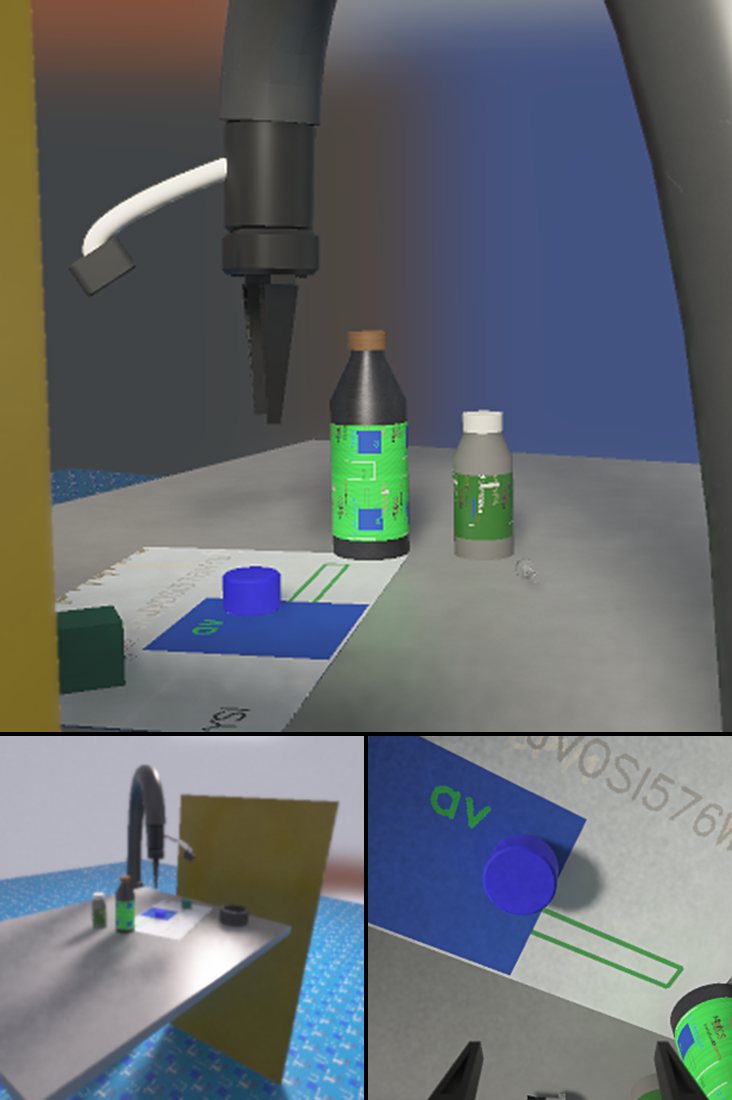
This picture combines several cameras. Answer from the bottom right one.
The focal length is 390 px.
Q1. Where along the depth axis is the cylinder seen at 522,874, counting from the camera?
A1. 0.200m

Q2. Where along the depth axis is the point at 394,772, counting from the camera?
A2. 0.204m

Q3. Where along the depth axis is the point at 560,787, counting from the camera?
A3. 0.203m

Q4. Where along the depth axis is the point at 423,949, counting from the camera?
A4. 0.253m

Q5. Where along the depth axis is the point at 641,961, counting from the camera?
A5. 0.248m

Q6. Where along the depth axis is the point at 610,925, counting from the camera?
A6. 0.237m

